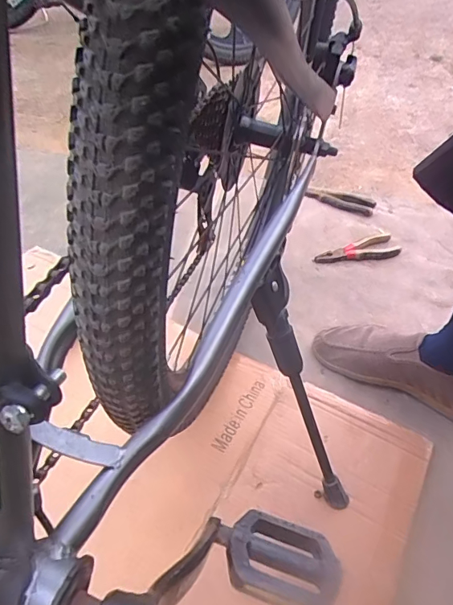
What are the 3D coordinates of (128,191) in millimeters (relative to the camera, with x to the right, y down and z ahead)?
(-43, -48, 197)

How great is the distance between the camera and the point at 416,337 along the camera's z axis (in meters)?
0.62

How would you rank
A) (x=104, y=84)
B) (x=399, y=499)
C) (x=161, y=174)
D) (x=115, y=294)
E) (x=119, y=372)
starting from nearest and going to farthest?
1. (x=104, y=84)
2. (x=161, y=174)
3. (x=115, y=294)
4. (x=119, y=372)
5. (x=399, y=499)

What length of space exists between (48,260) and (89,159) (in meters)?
0.63

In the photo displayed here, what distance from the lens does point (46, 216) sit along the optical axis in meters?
0.91

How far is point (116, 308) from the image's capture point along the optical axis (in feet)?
0.76

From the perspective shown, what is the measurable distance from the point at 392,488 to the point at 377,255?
0.45 metres

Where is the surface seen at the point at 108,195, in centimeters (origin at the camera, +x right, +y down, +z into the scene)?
(-5.2, -4.6, 19.8)

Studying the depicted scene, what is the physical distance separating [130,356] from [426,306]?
0.66 m

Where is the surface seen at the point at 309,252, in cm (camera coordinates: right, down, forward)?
(15.7, -9.5, 85.8)

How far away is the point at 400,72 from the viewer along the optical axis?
1508mm

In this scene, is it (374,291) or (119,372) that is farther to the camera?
(374,291)

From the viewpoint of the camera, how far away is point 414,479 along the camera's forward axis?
0.55 m

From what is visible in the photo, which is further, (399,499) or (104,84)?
(399,499)

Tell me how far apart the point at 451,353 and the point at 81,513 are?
50.7 centimetres

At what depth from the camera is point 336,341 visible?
672mm

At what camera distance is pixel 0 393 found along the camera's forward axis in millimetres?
148

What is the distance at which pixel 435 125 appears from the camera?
1.25 meters

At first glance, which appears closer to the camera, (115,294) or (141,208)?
(141,208)

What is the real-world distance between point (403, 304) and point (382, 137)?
0.61 m

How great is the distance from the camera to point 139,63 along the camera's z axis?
176 millimetres

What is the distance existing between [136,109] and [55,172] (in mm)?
916

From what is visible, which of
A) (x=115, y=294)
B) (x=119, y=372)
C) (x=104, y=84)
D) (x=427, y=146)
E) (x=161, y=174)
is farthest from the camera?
(x=427, y=146)
